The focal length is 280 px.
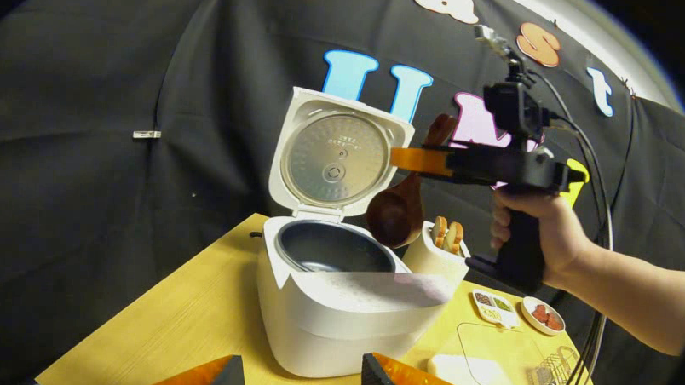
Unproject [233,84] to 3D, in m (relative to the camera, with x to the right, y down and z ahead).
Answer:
(-0.325, -0.405, 0.759)

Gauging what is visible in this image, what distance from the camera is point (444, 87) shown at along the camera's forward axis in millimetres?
771

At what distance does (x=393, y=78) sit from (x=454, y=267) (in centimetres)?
63.2

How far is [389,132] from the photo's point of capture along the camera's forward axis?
49.6cm

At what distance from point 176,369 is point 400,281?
0.331m

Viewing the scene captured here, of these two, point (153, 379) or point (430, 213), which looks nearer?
point (153, 379)

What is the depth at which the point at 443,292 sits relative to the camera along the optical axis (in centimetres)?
32.2

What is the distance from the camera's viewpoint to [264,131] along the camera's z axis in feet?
2.633

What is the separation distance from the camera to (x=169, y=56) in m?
0.666

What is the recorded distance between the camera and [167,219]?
2.643 feet

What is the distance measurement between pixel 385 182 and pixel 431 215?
382mm

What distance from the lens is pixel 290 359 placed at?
27.7 cm

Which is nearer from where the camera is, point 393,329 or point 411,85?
point 393,329

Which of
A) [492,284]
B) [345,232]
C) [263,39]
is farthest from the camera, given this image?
[492,284]

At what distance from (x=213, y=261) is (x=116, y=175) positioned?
1.555 ft

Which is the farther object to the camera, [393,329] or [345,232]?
[345,232]

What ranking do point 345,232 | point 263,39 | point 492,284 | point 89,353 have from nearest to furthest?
point 89,353 → point 345,232 → point 263,39 → point 492,284

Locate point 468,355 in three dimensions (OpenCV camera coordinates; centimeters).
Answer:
(29.7, 37.8, 44.8)

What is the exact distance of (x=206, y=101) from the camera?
76.5cm

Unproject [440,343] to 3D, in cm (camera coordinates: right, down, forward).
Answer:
(22.5, 34.8, 47.0)

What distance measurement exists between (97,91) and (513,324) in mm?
1364

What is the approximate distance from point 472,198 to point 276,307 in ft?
2.501

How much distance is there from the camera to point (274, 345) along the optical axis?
295 millimetres
